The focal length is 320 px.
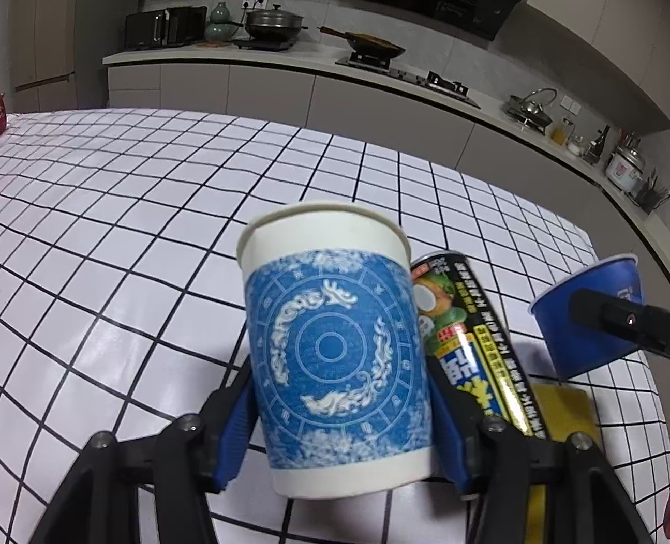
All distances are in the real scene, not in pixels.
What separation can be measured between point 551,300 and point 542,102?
6.969 ft

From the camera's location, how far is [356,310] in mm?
84

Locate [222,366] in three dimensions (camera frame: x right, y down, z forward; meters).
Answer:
(-0.060, 0.050, 0.155)

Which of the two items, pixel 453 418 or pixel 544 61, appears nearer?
pixel 453 418

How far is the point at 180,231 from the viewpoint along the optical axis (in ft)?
0.71

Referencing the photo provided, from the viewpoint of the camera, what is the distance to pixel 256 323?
9.2 centimetres

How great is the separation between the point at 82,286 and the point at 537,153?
1.75 metres

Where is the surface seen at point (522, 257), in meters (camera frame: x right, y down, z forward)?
(0.198, -0.017, 0.293)

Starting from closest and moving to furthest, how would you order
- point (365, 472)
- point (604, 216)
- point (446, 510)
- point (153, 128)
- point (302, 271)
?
point (365, 472)
point (302, 271)
point (446, 510)
point (153, 128)
point (604, 216)

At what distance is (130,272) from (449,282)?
20.0 centimetres

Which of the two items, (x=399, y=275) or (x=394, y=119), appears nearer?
(x=399, y=275)

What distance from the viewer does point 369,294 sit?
0.285ft

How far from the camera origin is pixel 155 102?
1377mm

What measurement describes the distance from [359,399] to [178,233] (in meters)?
0.20

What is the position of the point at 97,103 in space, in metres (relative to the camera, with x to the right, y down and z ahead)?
(-1.473, -1.056, 1.337)

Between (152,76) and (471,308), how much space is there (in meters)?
1.89

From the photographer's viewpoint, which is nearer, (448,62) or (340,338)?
(340,338)

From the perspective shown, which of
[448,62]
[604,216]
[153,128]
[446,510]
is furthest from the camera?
[448,62]

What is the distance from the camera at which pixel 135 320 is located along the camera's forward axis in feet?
0.52

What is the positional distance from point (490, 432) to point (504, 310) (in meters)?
0.19

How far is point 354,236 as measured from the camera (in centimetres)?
9.4

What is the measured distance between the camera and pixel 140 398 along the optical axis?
5.12 inches

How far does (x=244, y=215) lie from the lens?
9.62 inches
